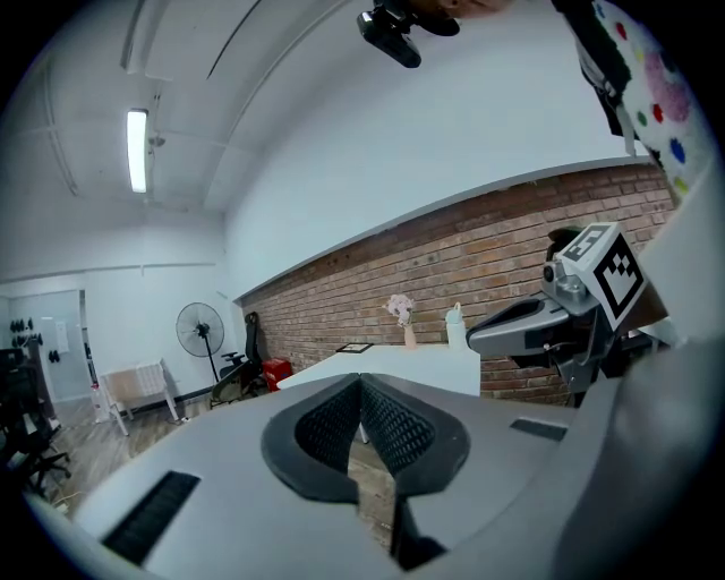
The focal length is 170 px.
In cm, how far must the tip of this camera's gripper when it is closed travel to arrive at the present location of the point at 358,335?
112.6

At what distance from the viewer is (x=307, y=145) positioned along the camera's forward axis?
1.18 m

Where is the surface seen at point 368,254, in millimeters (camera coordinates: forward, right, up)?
(1102, 61, 236)

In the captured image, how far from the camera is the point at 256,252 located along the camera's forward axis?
5.937ft

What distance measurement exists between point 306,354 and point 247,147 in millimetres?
2632

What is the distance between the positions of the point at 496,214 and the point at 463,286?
0.39m

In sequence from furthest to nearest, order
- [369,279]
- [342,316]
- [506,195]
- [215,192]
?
[215,192] → [342,316] → [369,279] → [506,195]

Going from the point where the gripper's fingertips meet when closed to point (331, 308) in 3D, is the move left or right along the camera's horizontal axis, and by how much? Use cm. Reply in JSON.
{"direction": "left", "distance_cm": 23.0}

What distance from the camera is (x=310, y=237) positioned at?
3.965 ft

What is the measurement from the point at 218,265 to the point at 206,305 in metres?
0.82

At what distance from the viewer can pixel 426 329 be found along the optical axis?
2.999ft

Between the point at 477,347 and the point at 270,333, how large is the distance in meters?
2.37

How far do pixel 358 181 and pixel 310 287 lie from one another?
36.53 inches

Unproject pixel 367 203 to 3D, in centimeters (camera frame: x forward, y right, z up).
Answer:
(90.8, 4.6, 49.4)

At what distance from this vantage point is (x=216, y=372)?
2.16m

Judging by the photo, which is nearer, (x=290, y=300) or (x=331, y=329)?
(x=331, y=329)

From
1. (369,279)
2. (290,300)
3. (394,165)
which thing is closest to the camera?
(394,165)

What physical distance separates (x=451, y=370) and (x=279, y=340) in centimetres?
193.3

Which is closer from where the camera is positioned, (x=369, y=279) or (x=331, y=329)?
(x=369, y=279)

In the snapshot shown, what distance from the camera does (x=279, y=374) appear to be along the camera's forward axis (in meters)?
1.73

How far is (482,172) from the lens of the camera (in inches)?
22.08

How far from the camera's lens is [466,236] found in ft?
2.48

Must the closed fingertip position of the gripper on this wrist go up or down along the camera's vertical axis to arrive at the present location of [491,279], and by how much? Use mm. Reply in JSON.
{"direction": "up", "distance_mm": 107}

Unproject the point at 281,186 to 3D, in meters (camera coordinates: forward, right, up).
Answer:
(1.421, -0.750, 1.006)

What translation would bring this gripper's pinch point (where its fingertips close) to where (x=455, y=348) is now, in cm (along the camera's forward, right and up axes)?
(60.6, 44.3, -21.8)

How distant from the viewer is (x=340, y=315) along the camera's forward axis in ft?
4.23
